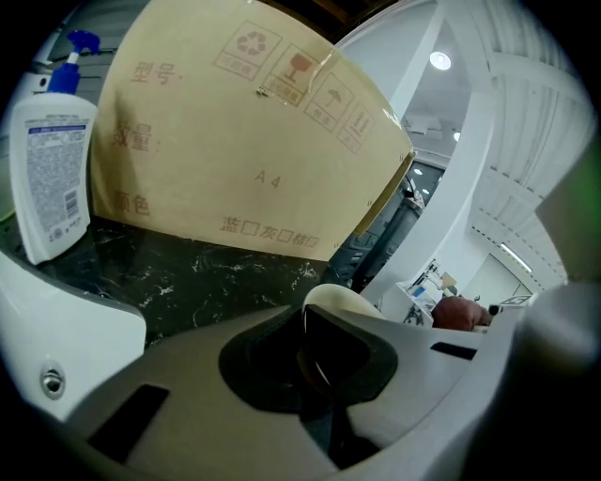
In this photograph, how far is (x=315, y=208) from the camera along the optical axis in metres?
0.256

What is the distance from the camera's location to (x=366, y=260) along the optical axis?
4.345ft

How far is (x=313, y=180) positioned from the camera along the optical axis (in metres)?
0.217

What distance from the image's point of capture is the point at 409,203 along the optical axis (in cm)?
110.5

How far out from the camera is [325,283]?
240 millimetres

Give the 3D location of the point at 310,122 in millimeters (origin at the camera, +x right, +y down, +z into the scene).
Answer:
(12, -152, 157)

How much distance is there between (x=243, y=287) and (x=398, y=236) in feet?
5.002

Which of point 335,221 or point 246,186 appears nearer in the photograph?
point 246,186

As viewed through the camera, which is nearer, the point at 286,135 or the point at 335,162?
the point at 286,135

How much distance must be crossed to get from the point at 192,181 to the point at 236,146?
0.072m

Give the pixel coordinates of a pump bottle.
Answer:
(52, 170)

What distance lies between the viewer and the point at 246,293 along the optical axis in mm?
147

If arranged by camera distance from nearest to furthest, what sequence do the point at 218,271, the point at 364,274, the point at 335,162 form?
the point at 218,271, the point at 335,162, the point at 364,274

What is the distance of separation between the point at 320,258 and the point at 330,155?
0.253m

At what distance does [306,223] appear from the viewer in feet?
0.894

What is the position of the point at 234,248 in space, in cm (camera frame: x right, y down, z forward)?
(-10.1, 1.6, 20.2)

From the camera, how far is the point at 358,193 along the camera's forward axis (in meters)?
0.272

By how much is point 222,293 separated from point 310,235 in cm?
20.6

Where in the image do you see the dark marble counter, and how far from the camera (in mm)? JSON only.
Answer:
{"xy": [208, 277], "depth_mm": 138}
